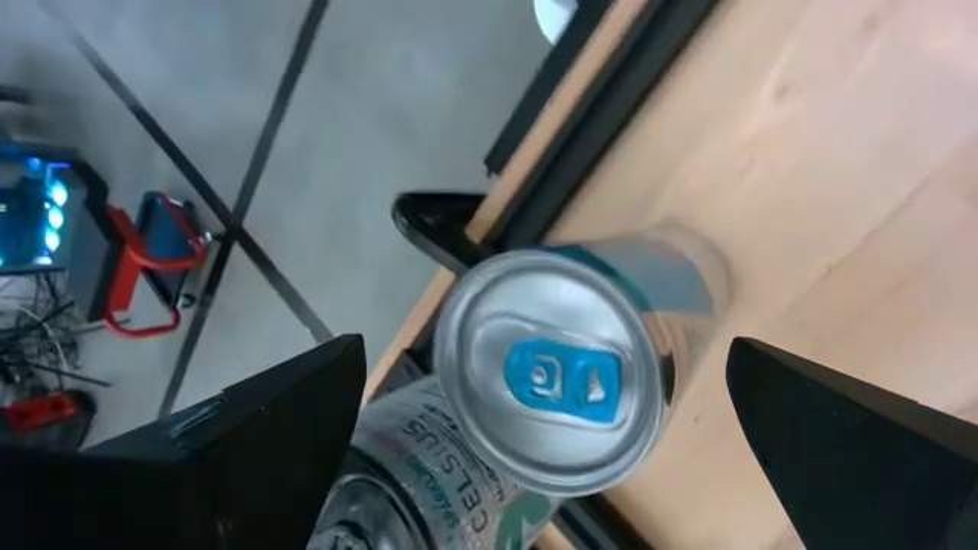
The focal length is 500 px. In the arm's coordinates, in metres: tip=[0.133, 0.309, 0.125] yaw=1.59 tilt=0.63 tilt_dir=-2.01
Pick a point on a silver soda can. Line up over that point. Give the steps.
Silver soda can: pixel (553, 381)
Where the gripper would land: (539, 366)
Error right in the image ~ 0.008 m
Error up in the image ~ -0.001 m
Image right, in the arm's axes = (cos(yaw), sin(yaw)) = (cos(1.59), sin(1.59)) = (-0.019, 1.000)
Image up, in the arm's axes = (-sin(yaw), cos(yaw)) = (-1.000, -0.019)
Move = error right * image right + error up * image up = 0.008 * (-0.019, 1.000) + (-0.001) * (-1.000, -0.019) = (0.001, 0.008) m
Goal = tip + move = (0.133, 0.309) + (0.001, 0.008) = (0.134, 0.317) m
Distance to move = sqrt(0.001**2 + 0.008**2) = 0.008 m
Already lined up (within 0.02 m)? 0.008 < 0.02, so yes
